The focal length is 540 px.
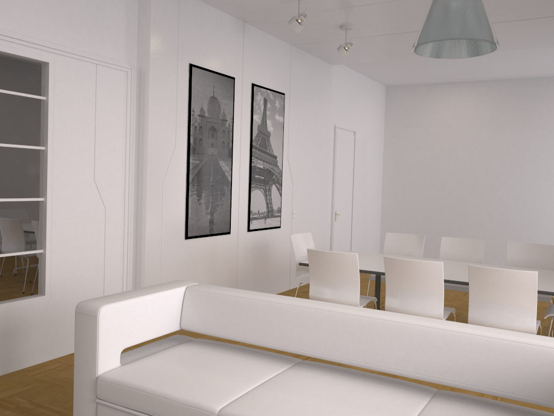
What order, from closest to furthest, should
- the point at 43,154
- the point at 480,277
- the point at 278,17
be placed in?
the point at 480,277, the point at 43,154, the point at 278,17

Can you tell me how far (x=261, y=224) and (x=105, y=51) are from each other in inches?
113

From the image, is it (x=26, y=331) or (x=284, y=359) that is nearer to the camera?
(x=284, y=359)

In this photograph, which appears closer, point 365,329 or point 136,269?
point 365,329

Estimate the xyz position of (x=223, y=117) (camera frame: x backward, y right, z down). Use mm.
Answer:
(-5898, -592, -1002)

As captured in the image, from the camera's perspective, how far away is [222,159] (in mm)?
5934

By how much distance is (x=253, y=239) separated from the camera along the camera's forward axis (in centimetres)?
659

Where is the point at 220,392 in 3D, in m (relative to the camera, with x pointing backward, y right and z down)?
(-2.49, -0.26, 0.85)

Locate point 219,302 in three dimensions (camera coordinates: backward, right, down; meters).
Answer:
(-3.11, -0.33, 0.54)

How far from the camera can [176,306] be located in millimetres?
3198

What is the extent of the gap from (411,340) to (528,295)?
1.74m

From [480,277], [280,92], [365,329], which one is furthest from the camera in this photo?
[280,92]

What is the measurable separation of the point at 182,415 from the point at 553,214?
8.80 m

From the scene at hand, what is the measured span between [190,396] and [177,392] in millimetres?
76

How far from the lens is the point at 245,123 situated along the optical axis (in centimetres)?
631

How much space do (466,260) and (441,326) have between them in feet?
12.0

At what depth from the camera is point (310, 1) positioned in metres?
5.37

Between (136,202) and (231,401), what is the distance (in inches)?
118

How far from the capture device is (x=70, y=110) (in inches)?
174

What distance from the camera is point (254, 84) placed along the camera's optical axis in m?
6.40

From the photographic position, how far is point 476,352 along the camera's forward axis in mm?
2380

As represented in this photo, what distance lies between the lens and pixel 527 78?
953 centimetres

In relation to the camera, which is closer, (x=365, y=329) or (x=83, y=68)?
(x=365, y=329)
